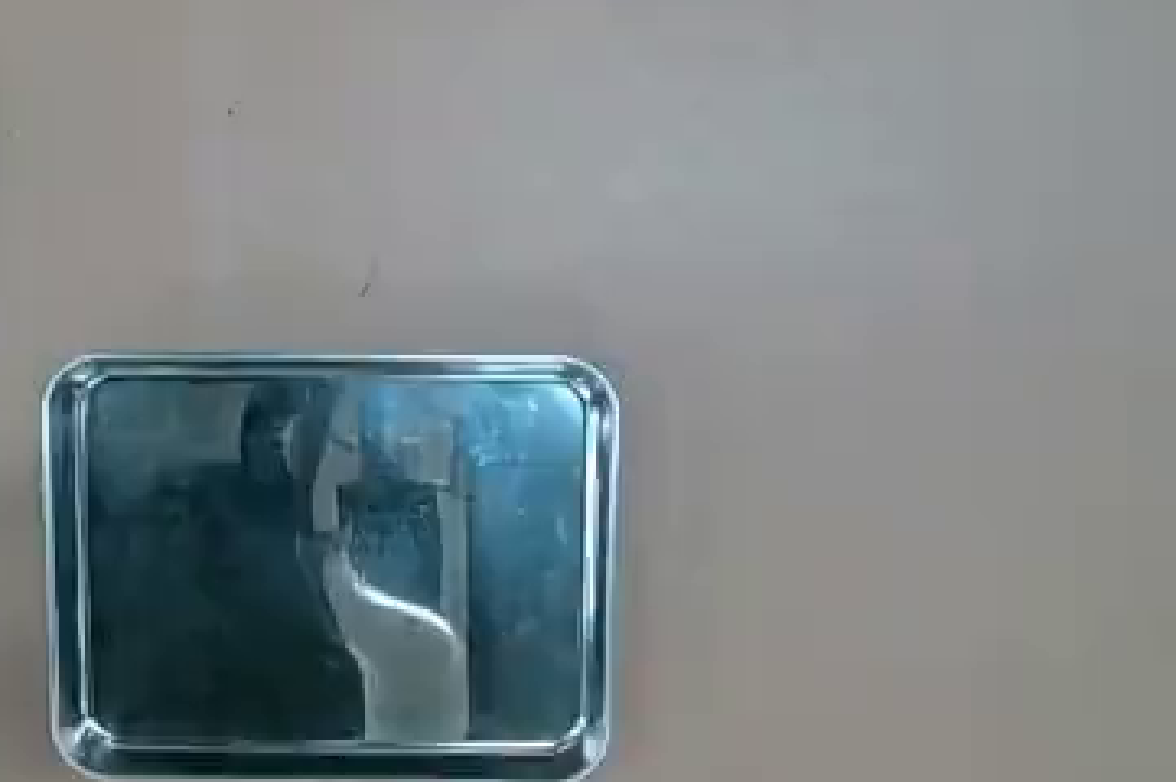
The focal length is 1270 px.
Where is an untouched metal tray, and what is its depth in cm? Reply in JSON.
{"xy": [337, 565], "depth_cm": 59.8}
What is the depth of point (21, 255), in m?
0.589
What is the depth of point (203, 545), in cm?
59.8
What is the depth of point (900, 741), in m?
0.606
